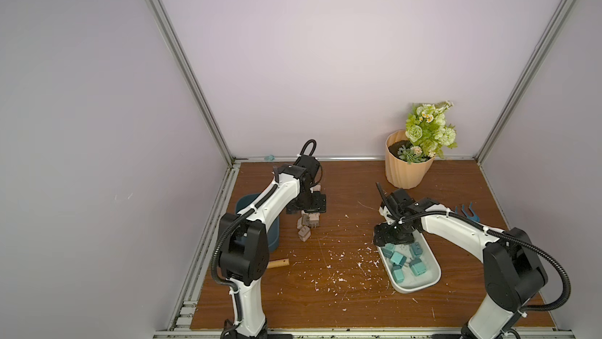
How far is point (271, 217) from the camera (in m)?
0.57
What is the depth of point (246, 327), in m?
0.62
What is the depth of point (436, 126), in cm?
92.6
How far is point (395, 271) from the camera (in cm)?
85.3
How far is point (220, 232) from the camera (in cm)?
52.3
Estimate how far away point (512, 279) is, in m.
0.47
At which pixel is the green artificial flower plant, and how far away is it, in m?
(427, 130), 0.944 m
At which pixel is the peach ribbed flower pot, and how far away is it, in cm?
(401, 173), 103.1 cm
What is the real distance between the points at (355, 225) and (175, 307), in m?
0.67
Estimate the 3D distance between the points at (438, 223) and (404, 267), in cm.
34.8
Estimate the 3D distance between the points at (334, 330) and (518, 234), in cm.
58.6
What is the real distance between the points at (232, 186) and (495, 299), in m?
1.03
